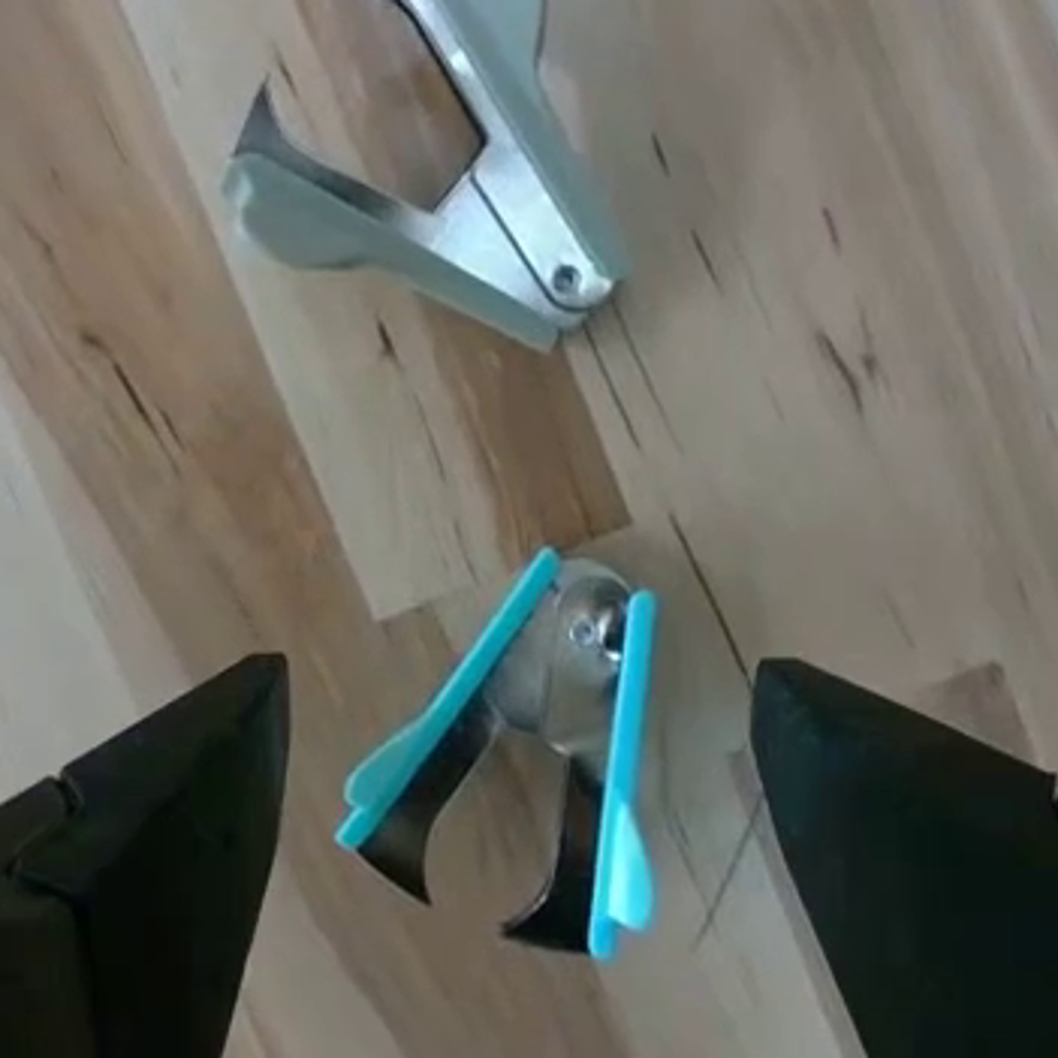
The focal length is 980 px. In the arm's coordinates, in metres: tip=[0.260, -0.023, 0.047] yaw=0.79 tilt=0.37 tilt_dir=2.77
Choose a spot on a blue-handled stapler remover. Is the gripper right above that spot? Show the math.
Blue-handled stapler remover: pixel (583, 670)
Where the gripper would land: (547, 679)
Error right in the image ~ 0.004 m
Error up in the image ~ 0.001 m
Image right, in the arm's axes = (cos(yaw), sin(yaw)) = (cos(0.79), sin(0.79)) = (0.704, 0.710)
Image up, in the arm's axes = (-sin(yaw), cos(yaw)) = (-0.710, 0.704)
Move = error right * image right + error up * image up = 0.004 * (0.704, 0.710) + 0.001 * (-0.710, 0.704) = (0.002, 0.004) m
New position = tip + move = (0.260, -0.023) + (0.002, 0.004) = (0.262, -0.019) m
Distance to move = sqrt(0.002**2 + 0.004**2) = 0.004 m
Lined up (within 0.02 m)? 0.004 < 0.02, so yes
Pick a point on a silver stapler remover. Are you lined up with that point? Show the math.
Silver stapler remover: pixel (507, 230)
Where the gripper would land: (547, 679)
Error right in the image ~ -0.005 m
Error up in the image ~ 0.064 m
Image right, in the arm's axes = (cos(yaw), sin(yaw)) = (cos(0.79), sin(0.79)) = (0.704, 0.710)
Image up, in the arm's axes = (-sin(yaw), cos(yaw)) = (-0.710, 0.704)
Move = error right * image right + error up * image up = -0.005 * (0.704, 0.710) + 0.064 * (-0.710, 0.704) = (-0.049, 0.042) m
New position = tip + move = (0.260, -0.023) + (-0.049, 0.042) = (0.211, 0.019) m
Distance to move = sqrt((-0.049)**2 + 0.042**2) = 0.065 m
Lined up (within 0.02 m)? 0.065 >= 0.02, so no
